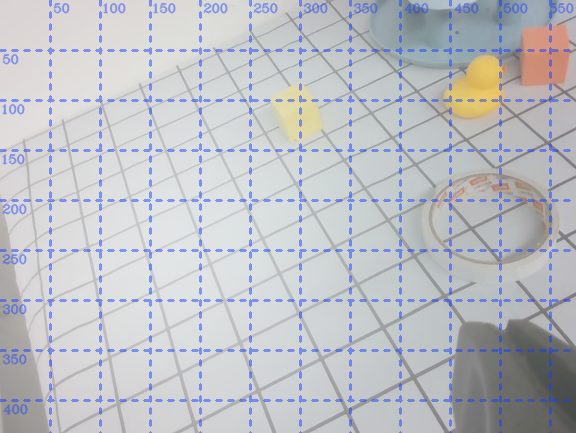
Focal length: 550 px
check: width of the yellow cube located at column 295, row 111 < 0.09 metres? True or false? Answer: true
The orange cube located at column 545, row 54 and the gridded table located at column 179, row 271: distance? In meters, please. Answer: Looks like 0.355 metres.
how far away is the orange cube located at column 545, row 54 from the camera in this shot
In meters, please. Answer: It's about 0.464 metres away.
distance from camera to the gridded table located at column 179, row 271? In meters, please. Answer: Depth: 0.451 metres.
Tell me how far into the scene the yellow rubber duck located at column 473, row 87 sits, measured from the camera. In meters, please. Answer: It's 0.465 metres away.
